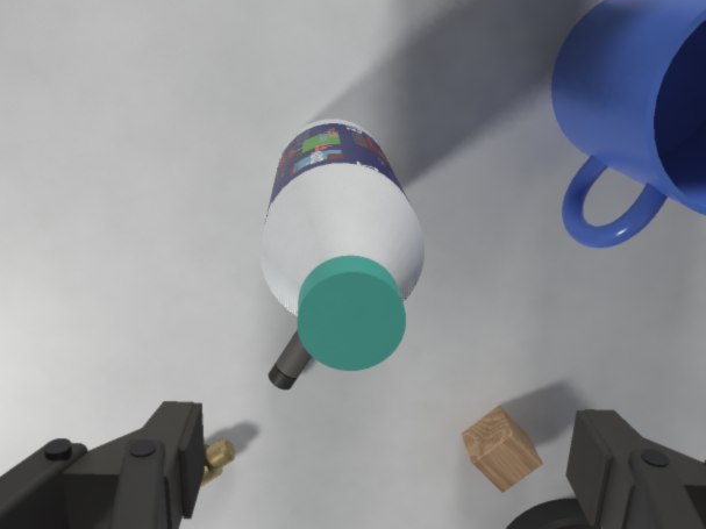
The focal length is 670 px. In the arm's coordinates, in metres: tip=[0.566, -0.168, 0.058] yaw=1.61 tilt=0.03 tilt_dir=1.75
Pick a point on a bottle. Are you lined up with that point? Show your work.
Bottle: at (341, 238)
Where the gripper would land: (369, 339)
Gap right in the picture ~ -0.007 m
Gap up in the picture ~ 0.020 m
Picture right, in the arm's axes = (cos(yaw), sin(yaw)) = (cos(1.61), sin(1.61)) = (-0.039, 0.999)
Picture up, in the arm's axes = (-sin(yaw), cos(yaw)) = (-0.999, -0.039)
Move = gap right * picture right + gap up * picture up = -0.007 * (-0.039, 0.999) + 0.020 * (-0.999, -0.039) = (-0.020, -0.008) m
Goal = tip + move = (0.566, -0.168) + (-0.020, -0.008) = (0.546, -0.176) m
Length of the move = sqrt((-0.020)**2 + (-0.008)**2) = 0.022 m
Lined up (within 0.02 m)? 0.022 >= 0.02, so no
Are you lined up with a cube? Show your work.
Cube: at (500, 449)
Where the gripper would land: (369, 339)
Gap right in the picture ~ 0.093 m
Gap up in the picture ~ -0.146 m
Picture right, in the arm's axes = (cos(yaw), sin(yaw)) = (cos(1.61), sin(1.61)) = (-0.039, 0.999)
Picture up, in the arm's axes = (-sin(yaw), cos(yaw)) = (-0.999, -0.039)
Move = gap right * picture right + gap up * picture up = 0.093 * (-0.039, 0.999) + (-0.146) * (-0.999, -0.039) = (0.142, 0.099) m
Goal = tip + move = (0.566, -0.168) + (0.142, 0.099) = (0.708, -0.069) m
Length of the move = sqrt(0.142**2 + 0.099**2) = 0.173 m
Lined up (within 0.02 m)? 0.173 >= 0.02, so no
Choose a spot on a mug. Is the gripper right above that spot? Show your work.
Mug: at (621, 102)
Where the gripper would land: (369, 339)
Gap right in the picture ~ 0.105 m
Gap up in the picture ~ 0.054 m
Picture right, in the arm's axes = (cos(yaw), sin(yaw)) = (cos(1.61), sin(1.61)) = (-0.039, 0.999)
Picture up, in the arm's axes = (-sin(yaw), cos(yaw)) = (-0.999, -0.039)
Move = gap right * picture right + gap up * picture up = 0.105 * (-0.039, 0.999) + 0.054 * (-0.999, -0.039) = (-0.058, 0.103) m
Goal = tip + move = (0.566, -0.168) + (-0.058, 0.103) = (0.508, -0.065) m
Length of the move = sqrt((-0.058)**2 + 0.103**2) = 0.118 m
Lined up (within 0.02 m)? 0.118 >= 0.02, so no
